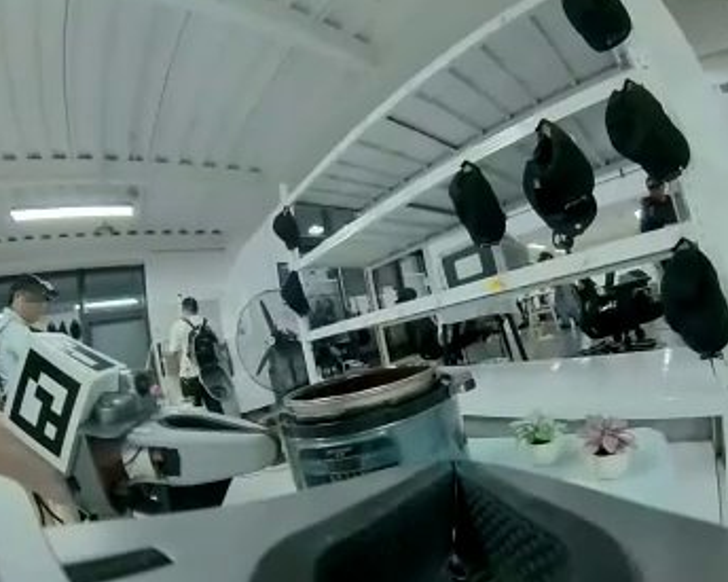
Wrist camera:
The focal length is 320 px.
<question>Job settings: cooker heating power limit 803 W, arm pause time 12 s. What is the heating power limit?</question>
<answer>The heating power limit is 803 W.</answer>
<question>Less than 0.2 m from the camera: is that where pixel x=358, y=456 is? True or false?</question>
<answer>false</answer>
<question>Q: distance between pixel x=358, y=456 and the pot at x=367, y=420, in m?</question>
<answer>0.039 m</answer>
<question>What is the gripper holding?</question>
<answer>The gripper in the foreground doesn't appear to be holding anything.</answer>
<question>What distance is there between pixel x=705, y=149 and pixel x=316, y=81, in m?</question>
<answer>2.595 m</answer>
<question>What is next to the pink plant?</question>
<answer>A small green plant in a white pot is next to it.</answer>
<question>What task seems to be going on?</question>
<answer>Possibly a kitchen task with the open cooker</answer>
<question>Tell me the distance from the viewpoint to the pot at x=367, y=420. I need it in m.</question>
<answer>0.335 m</answer>
